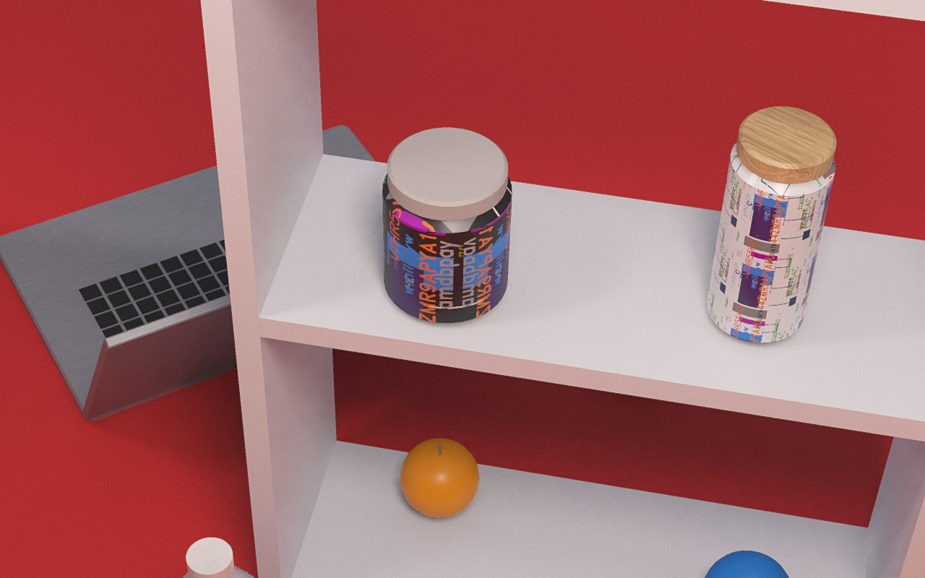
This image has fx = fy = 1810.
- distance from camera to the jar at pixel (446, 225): 3.5 feet
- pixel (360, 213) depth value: 4.0 feet
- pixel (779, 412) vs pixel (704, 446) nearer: pixel (779, 412)
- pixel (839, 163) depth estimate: 5.7 feet
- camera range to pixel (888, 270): 3.9 feet
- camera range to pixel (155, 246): 5.3 feet
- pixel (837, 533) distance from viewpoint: 4.6 feet
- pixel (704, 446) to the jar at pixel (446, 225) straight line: 1.6 feet
